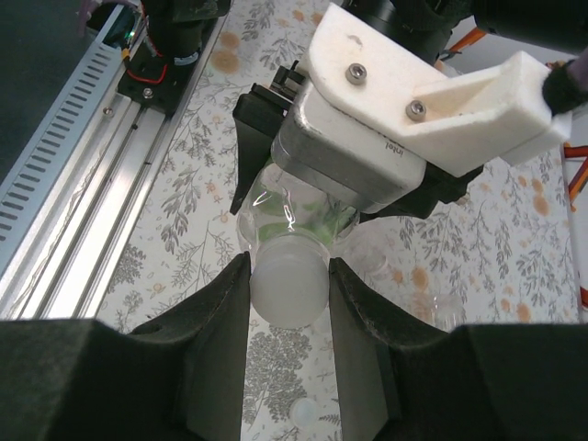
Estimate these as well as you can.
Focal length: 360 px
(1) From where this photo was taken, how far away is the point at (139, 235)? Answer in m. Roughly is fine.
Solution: 0.39 m
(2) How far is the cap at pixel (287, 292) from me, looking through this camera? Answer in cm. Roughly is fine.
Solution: 14 cm
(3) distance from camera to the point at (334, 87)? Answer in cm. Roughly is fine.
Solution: 9 cm
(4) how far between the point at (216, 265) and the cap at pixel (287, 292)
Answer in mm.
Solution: 287 mm
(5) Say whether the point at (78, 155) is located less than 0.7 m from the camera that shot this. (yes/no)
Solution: yes
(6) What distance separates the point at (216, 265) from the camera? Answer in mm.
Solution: 410 mm
